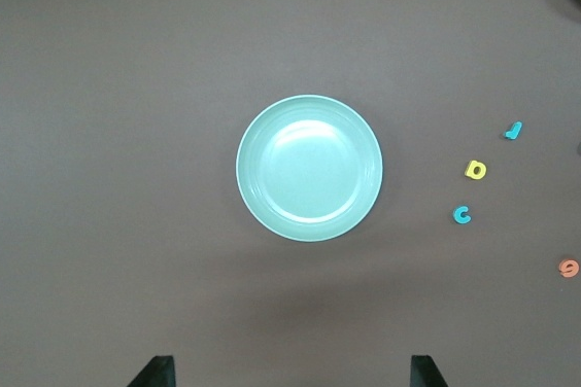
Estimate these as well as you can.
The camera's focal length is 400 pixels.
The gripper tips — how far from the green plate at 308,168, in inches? 16.2 inches
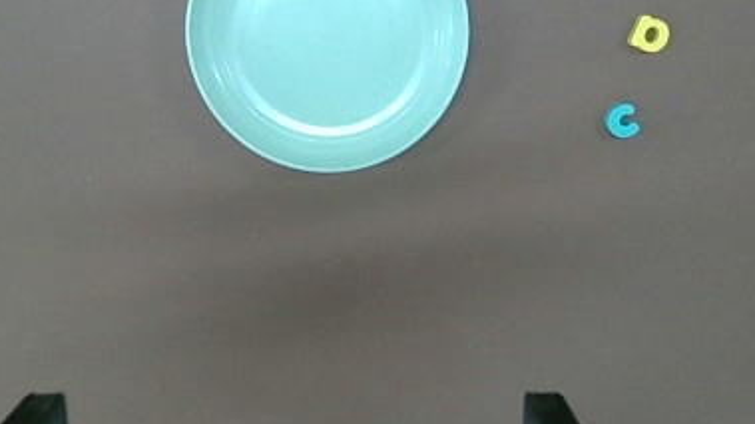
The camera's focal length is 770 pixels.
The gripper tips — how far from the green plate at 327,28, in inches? 16.3 inches
